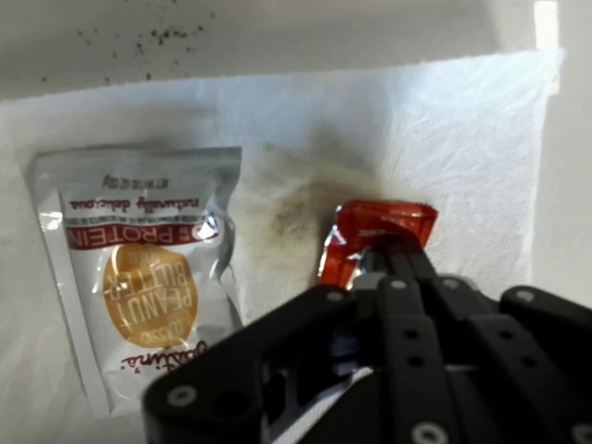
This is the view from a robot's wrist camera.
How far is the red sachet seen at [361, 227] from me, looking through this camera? 160 mm.
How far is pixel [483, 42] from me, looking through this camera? 150 mm.
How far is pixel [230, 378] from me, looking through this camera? 92 mm.
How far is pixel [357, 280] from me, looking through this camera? 146 mm.
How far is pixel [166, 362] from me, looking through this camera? 175 mm.
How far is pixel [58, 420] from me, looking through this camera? 186 mm.
